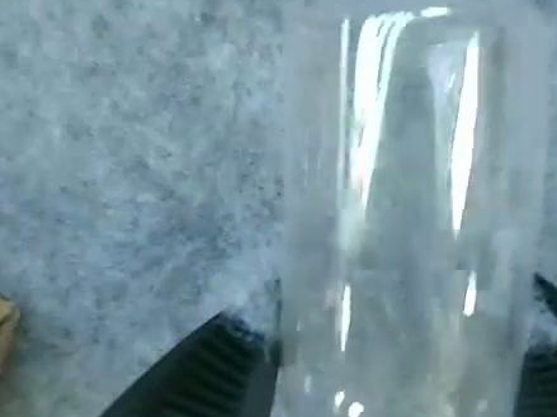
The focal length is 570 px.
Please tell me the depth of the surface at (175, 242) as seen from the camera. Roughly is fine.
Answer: 13 centimetres
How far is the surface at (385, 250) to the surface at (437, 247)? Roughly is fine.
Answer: 1 centimetre
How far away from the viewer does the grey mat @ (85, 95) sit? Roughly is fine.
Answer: 12 centimetres
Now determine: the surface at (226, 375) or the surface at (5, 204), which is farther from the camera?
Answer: The surface at (5, 204)
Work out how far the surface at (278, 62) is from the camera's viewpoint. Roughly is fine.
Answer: 11 centimetres
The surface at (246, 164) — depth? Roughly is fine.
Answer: 12 centimetres
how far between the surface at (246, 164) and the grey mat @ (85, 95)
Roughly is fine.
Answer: 3 centimetres
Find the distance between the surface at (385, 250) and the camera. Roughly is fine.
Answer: 11 centimetres
